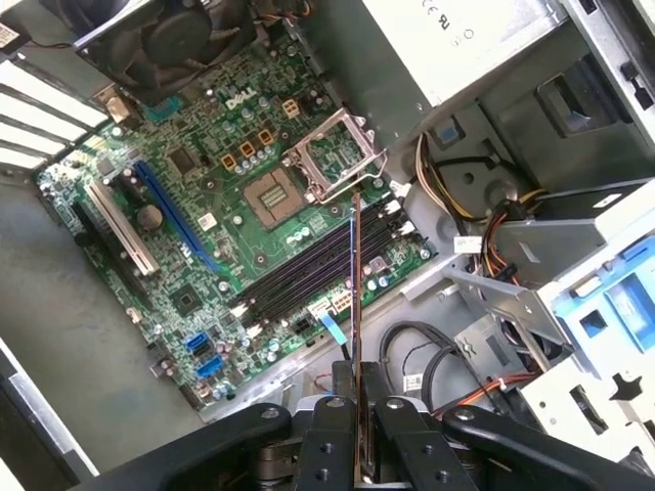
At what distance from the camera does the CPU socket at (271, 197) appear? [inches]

Somewhere near 13.4 in.

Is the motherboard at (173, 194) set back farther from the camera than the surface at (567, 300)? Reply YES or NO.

YES

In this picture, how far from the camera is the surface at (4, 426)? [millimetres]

About 184 mm.

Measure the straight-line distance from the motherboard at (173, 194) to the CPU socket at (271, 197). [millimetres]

It comes to 83 mm.

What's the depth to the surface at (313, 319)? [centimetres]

Somewhere near 34.5 cm.

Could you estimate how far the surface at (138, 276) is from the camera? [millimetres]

Close to 338 mm.

